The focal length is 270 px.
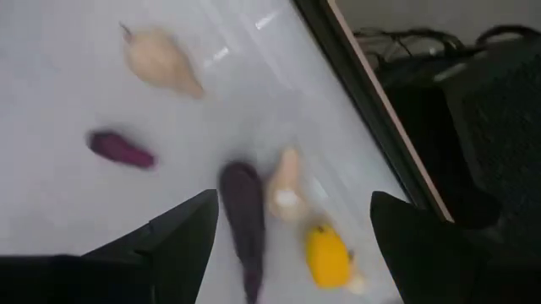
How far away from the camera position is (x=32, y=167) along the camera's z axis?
0.267 metres

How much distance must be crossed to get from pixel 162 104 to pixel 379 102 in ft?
0.684

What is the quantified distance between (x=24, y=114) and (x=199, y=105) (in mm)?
162

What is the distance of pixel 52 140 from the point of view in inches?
10.30

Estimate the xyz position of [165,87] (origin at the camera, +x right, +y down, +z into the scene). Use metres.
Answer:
(-0.094, -0.059, 0.242)

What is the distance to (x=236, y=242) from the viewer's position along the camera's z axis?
0.275 meters

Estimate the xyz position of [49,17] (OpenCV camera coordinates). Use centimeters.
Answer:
(-19.1, -11.7, 23.4)

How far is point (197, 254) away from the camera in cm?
8.3

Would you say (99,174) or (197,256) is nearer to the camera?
(197,256)

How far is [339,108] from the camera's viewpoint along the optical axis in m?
0.276

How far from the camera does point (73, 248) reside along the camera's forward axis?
294mm

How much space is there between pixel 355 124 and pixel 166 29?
7.95 inches

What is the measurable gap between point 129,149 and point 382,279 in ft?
1.066

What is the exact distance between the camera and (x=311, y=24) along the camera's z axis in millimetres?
247

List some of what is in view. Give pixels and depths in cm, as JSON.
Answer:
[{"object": "large eggplant", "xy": [243, 221], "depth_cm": 26.1}, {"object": "yellow fruit", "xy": [328, 252], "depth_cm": 27.6}, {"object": "garlic bulb", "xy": [286, 190], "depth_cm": 25.8}]

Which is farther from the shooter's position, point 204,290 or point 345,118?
point 204,290

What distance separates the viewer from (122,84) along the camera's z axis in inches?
9.98

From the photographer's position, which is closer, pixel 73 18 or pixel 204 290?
pixel 73 18
